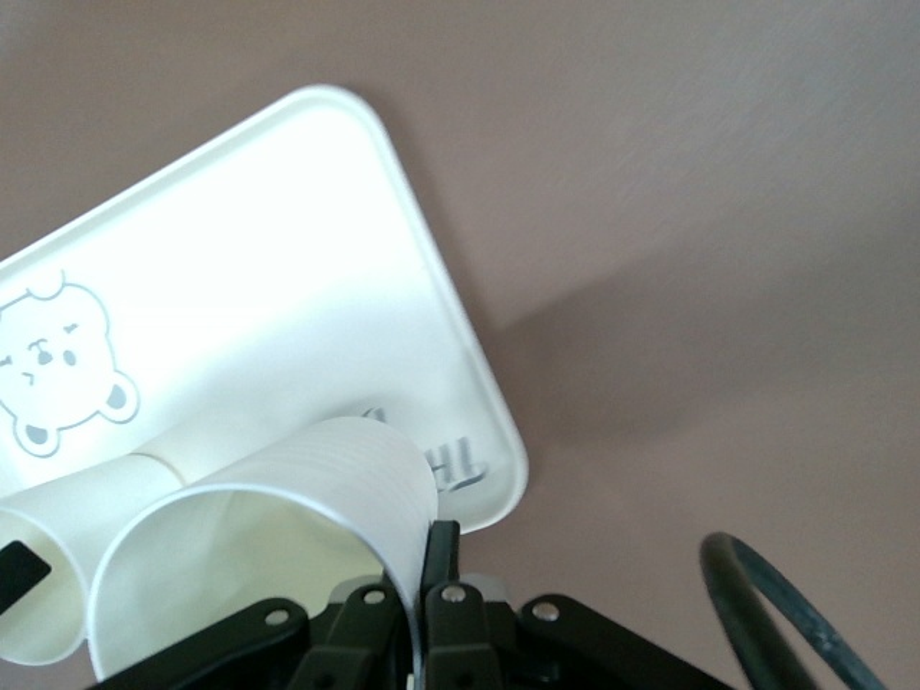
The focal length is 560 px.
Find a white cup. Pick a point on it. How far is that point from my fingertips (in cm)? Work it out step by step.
Where the fingertips would meet: at (426, 549), depth ≈ 16.4 cm
White cup: at (331, 506), depth ≈ 11.5 cm
Forward = object depth − fingertip depth = 11.5 − 16.4 = -4.9 cm
Right of the fingertips ≈ -1.7 cm
Down from the fingertips ≈ -2.7 cm
Total distance = √(forward² + right² + down²) = √((-4.9)² + (-1.7)² + (-2.7)²) = 5.8 cm
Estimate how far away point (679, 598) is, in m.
0.27
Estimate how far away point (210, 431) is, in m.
0.30
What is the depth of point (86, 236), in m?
0.29
